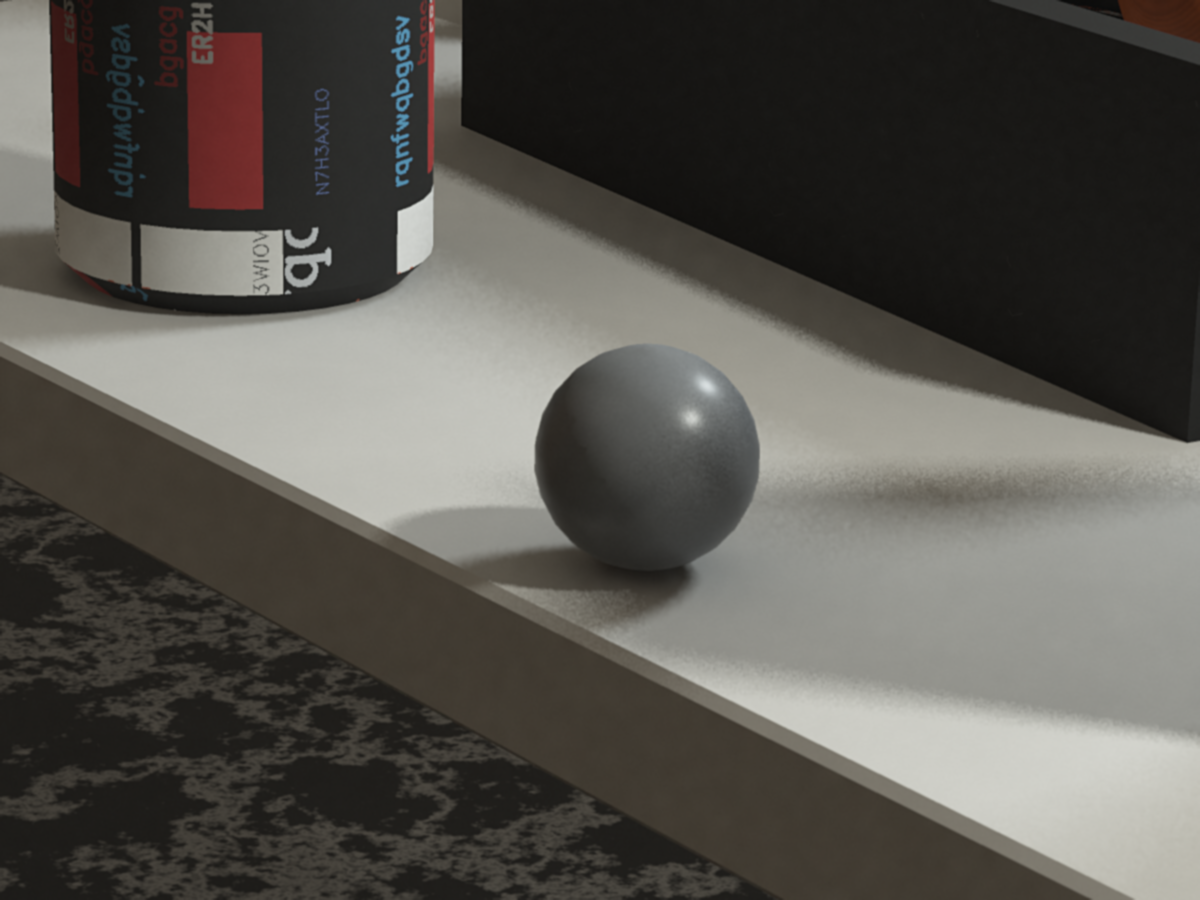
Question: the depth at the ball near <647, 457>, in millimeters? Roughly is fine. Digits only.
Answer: 641

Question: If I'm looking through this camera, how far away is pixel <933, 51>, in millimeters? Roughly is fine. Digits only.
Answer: 796

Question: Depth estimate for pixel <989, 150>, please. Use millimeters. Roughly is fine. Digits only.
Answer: 784

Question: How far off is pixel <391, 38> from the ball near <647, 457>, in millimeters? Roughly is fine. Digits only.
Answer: 194

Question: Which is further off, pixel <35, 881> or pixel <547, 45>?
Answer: pixel <35, 881>

